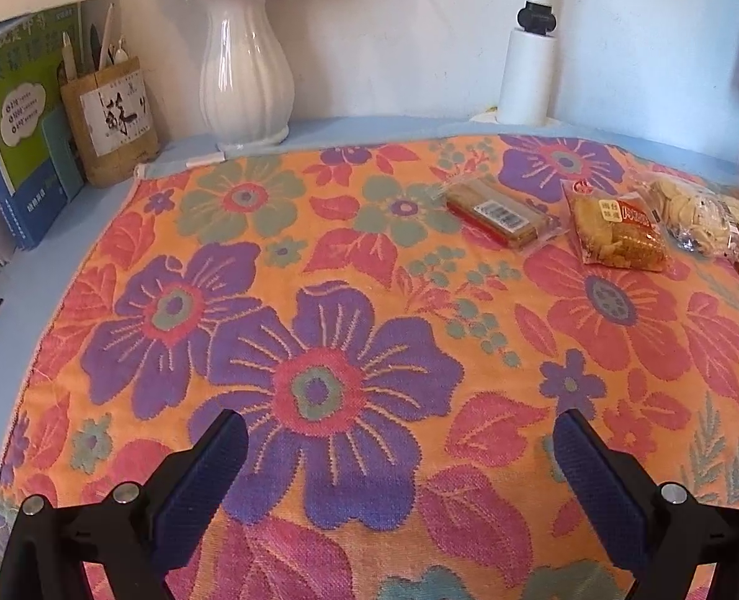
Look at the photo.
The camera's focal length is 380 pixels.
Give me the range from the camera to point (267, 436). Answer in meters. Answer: 0.139 meters.
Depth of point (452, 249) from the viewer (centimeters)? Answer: 21.2 centimeters.
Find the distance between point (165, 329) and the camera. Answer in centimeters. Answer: 17.8 centimeters.
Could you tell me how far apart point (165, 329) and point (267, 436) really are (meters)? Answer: 0.085 meters.
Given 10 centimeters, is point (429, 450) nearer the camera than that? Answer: No.
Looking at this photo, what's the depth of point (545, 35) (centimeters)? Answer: 26.1 centimeters.
